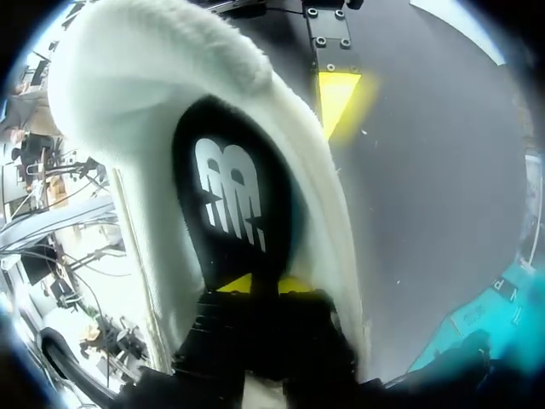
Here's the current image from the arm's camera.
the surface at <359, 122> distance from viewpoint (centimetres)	9.8
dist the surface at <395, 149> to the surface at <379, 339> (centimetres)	19.6
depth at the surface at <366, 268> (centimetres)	11.8
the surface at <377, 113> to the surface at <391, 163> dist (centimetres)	3.5
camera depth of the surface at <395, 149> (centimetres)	9.6
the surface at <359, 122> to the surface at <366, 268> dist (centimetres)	10.7
